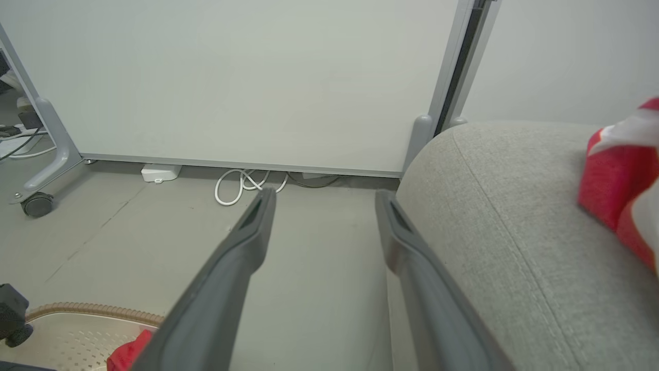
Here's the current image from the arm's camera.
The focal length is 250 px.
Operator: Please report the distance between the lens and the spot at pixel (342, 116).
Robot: 23.5 in
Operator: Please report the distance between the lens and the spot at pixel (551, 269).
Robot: 5.6 in
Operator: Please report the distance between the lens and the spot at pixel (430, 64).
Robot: 20.3 in
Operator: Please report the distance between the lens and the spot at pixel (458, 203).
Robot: 8.8 in
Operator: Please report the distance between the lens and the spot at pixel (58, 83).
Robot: 22.8 in
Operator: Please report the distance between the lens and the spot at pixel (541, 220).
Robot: 6.6 in
